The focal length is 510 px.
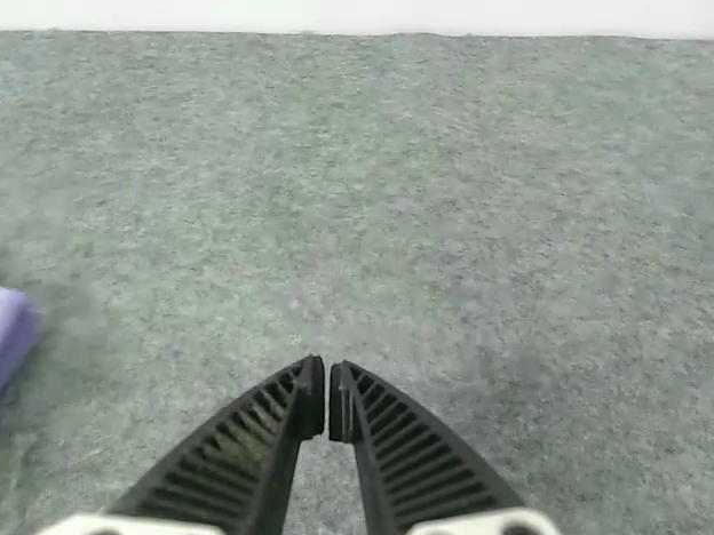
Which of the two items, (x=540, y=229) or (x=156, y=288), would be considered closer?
(x=156, y=288)

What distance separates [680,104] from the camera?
42.4 cm

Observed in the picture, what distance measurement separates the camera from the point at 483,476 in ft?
0.28

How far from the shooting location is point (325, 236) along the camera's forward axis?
1.106 ft

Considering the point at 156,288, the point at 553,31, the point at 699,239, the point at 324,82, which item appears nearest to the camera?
the point at 156,288

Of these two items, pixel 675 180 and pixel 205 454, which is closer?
pixel 205 454

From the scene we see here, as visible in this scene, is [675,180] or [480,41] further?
[480,41]

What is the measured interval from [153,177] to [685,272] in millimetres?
360

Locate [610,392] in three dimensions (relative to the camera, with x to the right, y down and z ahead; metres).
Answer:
(0.141, 0.070, 0.284)

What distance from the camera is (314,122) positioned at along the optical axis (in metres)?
0.40

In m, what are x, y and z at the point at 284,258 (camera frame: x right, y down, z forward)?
(-0.046, -0.005, 0.326)

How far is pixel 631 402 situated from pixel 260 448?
0.25 meters

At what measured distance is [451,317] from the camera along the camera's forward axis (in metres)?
0.31

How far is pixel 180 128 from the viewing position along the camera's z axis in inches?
15.26

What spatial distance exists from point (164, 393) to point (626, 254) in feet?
0.97

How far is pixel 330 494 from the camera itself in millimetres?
251

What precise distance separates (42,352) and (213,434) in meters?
0.24

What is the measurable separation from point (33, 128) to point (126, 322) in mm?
189

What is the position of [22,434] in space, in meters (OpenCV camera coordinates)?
(-0.167, 0.084, 0.261)

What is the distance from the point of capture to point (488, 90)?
0.42m

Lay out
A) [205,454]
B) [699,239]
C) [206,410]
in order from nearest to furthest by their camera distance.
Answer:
1. [205,454]
2. [206,410]
3. [699,239]

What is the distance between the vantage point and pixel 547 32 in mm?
477

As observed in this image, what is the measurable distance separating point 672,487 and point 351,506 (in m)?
0.16
